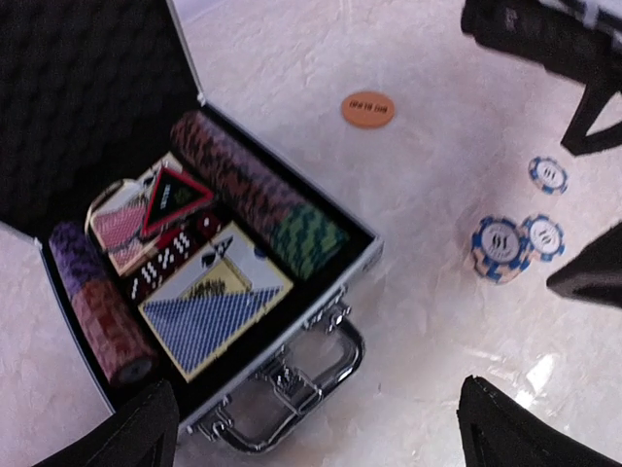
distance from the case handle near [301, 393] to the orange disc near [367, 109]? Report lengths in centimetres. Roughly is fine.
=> 24 cm
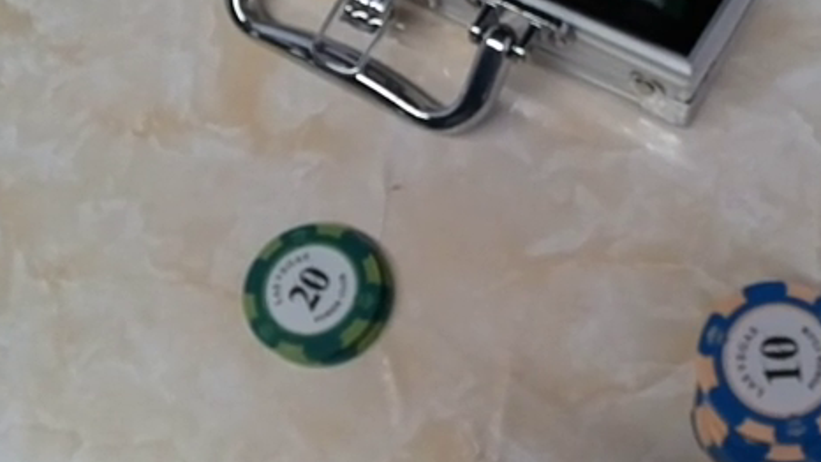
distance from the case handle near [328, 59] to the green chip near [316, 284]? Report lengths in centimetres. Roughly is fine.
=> 7 cm
